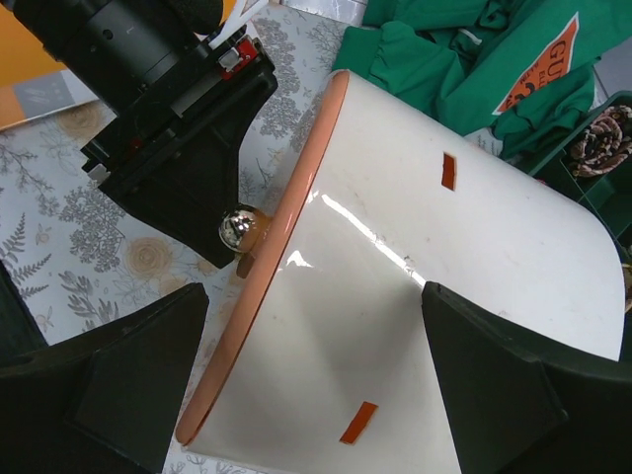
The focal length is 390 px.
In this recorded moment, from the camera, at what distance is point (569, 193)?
408 mm

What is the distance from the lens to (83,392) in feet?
0.236

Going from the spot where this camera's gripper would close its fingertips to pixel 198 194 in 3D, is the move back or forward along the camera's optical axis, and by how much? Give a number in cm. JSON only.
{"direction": "forward", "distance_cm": 5.8}

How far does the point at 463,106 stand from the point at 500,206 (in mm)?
243

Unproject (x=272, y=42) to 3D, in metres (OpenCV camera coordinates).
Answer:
(-0.047, -0.212, 0.411)

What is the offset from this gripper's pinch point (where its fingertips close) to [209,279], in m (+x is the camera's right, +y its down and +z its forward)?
(-0.102, 0.018, 0.227)

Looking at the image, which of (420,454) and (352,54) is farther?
(352,54)

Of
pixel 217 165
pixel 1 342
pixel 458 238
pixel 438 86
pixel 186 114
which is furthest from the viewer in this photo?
pixel 438 86

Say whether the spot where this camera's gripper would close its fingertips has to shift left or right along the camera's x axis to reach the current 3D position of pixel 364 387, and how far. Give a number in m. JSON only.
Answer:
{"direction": "right", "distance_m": 0.020}

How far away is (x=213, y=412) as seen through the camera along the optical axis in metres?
0.135

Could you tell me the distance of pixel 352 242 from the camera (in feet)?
0.458

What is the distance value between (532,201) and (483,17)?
0.332m

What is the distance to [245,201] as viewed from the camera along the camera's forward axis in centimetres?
39.0

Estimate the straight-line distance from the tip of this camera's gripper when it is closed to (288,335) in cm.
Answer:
2.1

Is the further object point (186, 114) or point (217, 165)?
point (217, 165)

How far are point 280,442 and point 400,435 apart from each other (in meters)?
0.048

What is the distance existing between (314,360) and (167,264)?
10.62 inches

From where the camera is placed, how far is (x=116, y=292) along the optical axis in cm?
35.6

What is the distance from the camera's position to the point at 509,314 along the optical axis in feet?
0.515

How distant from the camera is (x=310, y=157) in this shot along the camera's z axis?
0.141 m

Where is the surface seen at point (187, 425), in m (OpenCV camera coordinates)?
(-0.046, 0.065, 0.137)

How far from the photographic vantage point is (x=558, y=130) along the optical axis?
42.0 cm

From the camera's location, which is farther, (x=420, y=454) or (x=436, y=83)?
(x=436, y=83)

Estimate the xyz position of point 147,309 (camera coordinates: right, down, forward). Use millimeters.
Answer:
(-48, 20, 111)

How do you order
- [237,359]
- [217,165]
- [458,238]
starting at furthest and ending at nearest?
[217,165]
[458,238]
[237,359]

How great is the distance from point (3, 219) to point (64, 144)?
0.278 ft

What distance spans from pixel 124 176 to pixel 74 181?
0.220m
